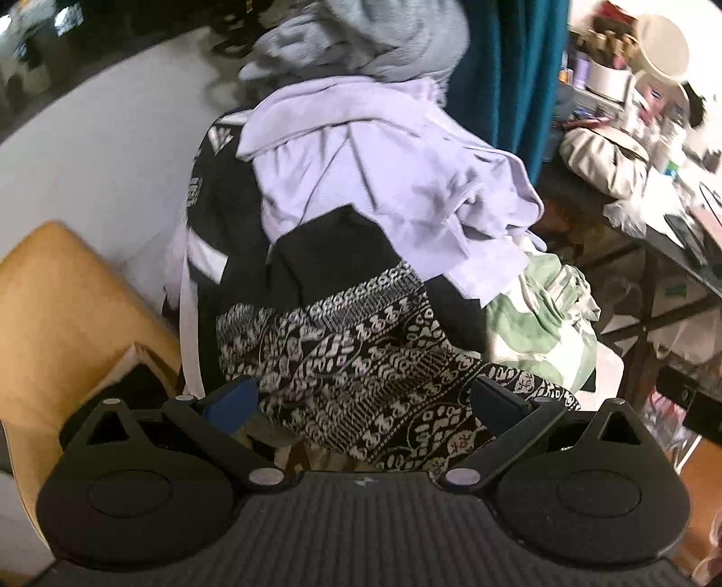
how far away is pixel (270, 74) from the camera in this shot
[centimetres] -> I'd estimate 45.0cm.
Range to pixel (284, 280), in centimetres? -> 39.2cm, roughly.
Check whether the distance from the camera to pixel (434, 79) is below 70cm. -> yes
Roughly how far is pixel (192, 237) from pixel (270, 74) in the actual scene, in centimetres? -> Best guess: 29.3cm.
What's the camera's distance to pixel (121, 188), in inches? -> Somewhere near 50.7in.
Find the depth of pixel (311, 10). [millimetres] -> It's about 351mm away.
